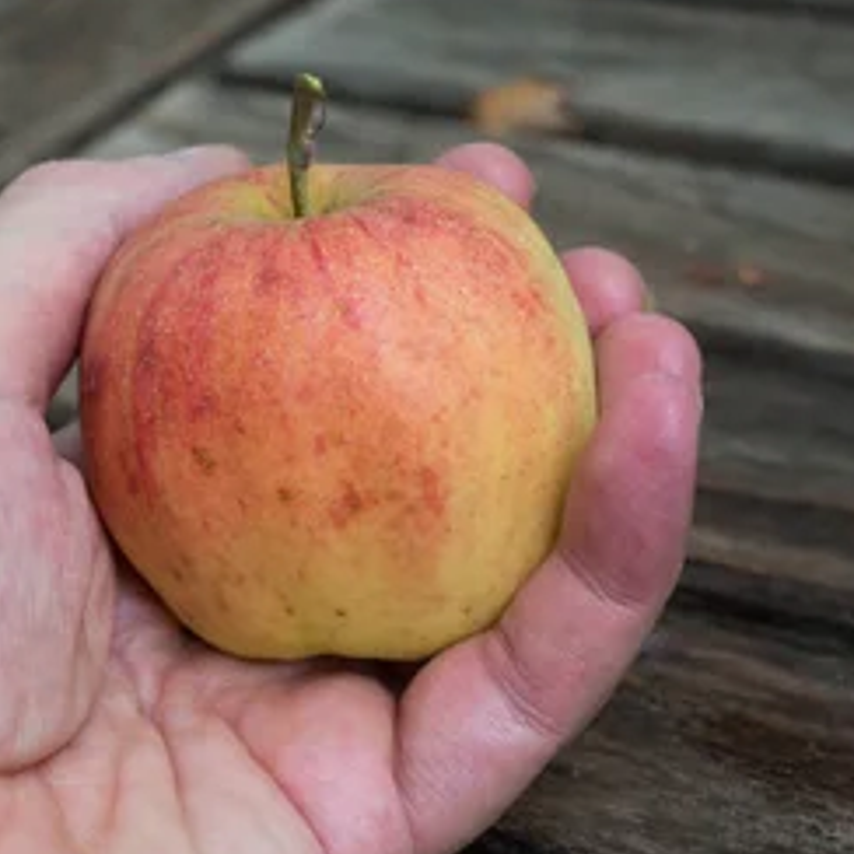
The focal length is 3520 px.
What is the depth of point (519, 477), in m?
0.487
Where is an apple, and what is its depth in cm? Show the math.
Location: (334, 407)
Edges: (229, 652), (439, 169)
Size in the image = √((439 - 229)² + (652 - 169)²) = 527 px
True size ≈ 7.3 cm
Distance from the camera = focal length · true size / size in the image = 3520 · 7.3 / 527 = 48.8 cm
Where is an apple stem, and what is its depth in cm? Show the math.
Location: (302, 138)
Edges: (295, 218), (309, 75)
Size in the image = √((309 - 295)² + (218 - 75)²) = 144 px
True size ≈ 2.0 cm
Distance from the camera = focal length · true size / size in the image = 3520 · 2.0 / 144 = 48.9 cm
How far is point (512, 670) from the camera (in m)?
0.483
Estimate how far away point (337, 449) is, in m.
0.482
